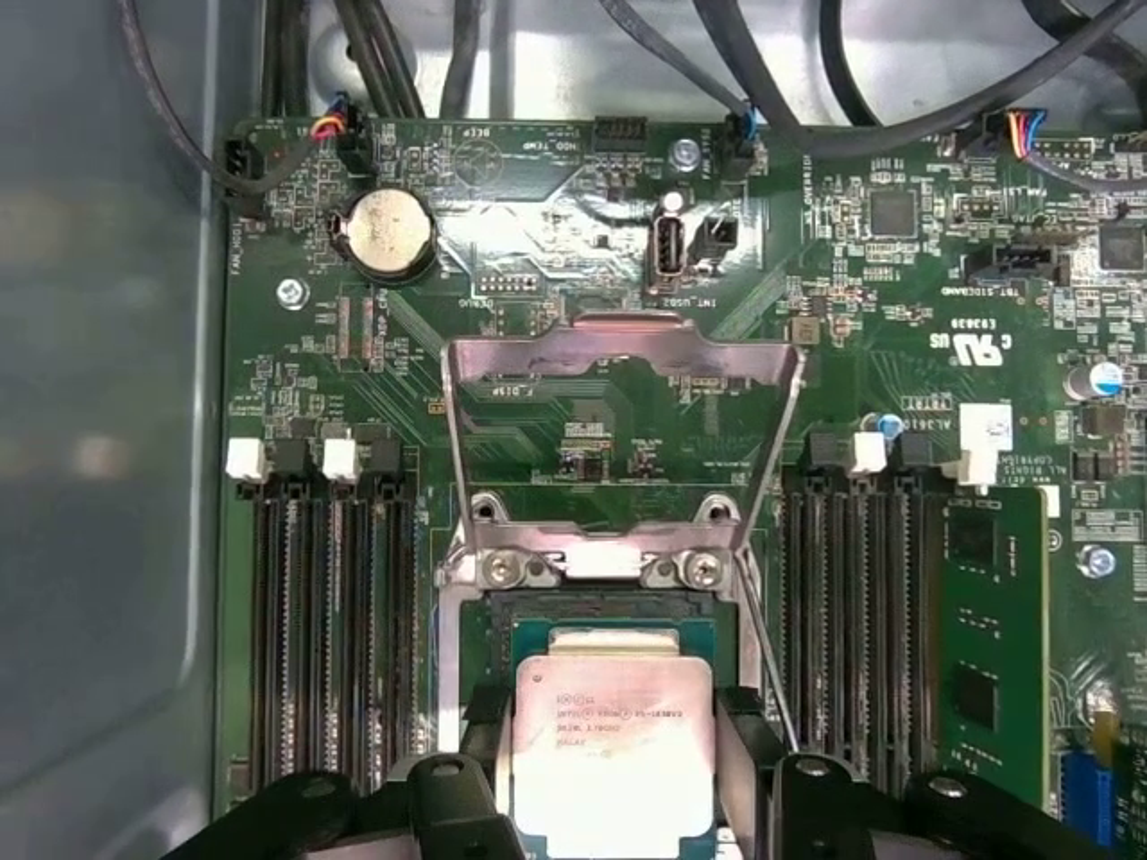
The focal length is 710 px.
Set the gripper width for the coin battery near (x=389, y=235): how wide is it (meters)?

0.022 m

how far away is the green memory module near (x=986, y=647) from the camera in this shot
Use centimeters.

14.9 cm

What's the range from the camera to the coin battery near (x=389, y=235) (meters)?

0.166 m

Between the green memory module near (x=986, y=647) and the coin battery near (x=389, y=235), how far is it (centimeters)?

16.0 cm

